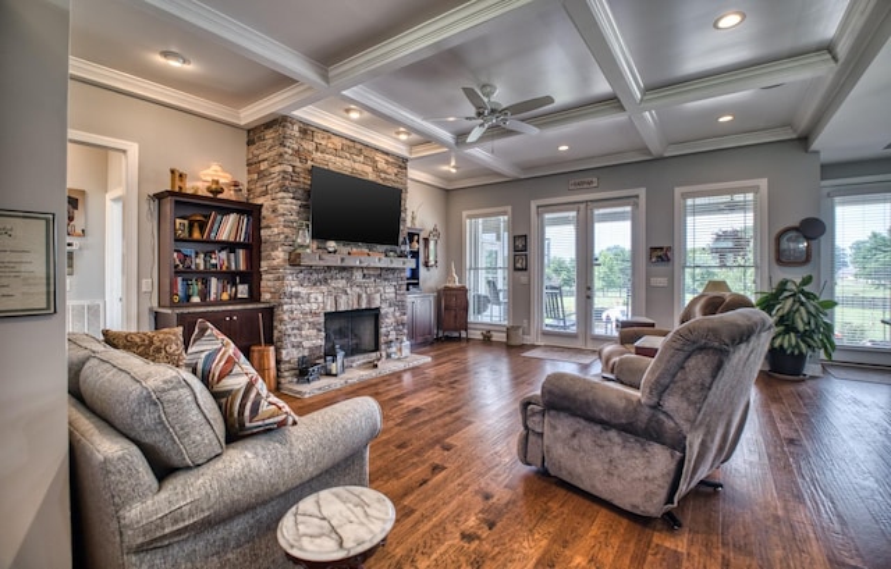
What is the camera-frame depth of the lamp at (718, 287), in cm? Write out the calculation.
Edge pixels: (701, 291), (732, 290)
Physical size across the view ≈ 35.0 cm
Size in pixels = sqrt((732 - 701)^2 + (291 - 290)^2) = 31 px
Focal length ≈ 400 px
Distance = focal length * physical size / size in pixels = 400 * 35.0 / 31 = 451.6 cm
